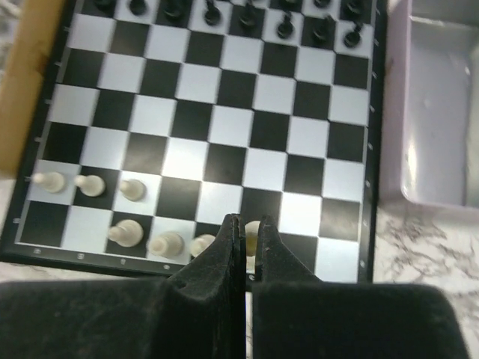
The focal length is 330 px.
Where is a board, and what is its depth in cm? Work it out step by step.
Pixel: (223, 112)
Edges: (30, 132), (379, 142)
Span in pixels = √((379 − 30)² + (142 − 132)²) = 349 px
Real span ≈ 27.7 cm
Depth = focal length × real span / span in pixels = 330 × 27.7 / 349 = 26.2 cm
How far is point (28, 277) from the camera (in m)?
0.245
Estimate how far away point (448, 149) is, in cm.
28.5
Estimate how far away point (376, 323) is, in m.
0.031
